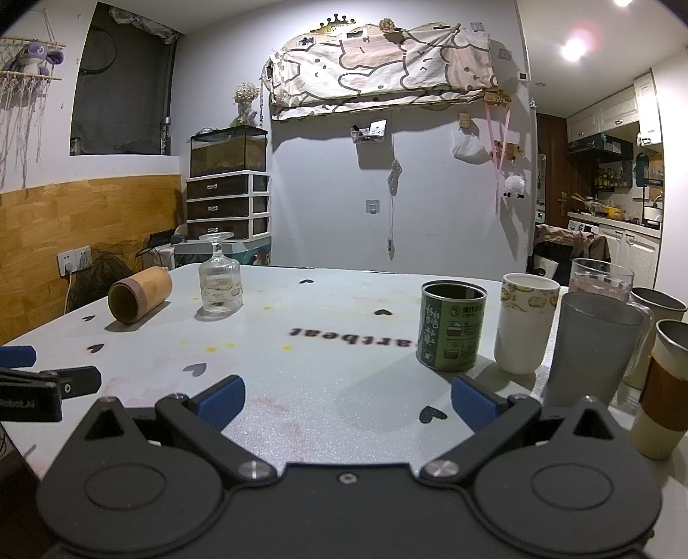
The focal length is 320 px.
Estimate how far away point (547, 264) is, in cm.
115.6
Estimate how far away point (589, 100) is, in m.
1.741
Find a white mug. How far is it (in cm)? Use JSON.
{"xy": [529, 297], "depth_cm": 26.9}
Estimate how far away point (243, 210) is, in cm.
116.1
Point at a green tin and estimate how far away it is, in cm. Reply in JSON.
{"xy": [452, 307], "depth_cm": 29.8}
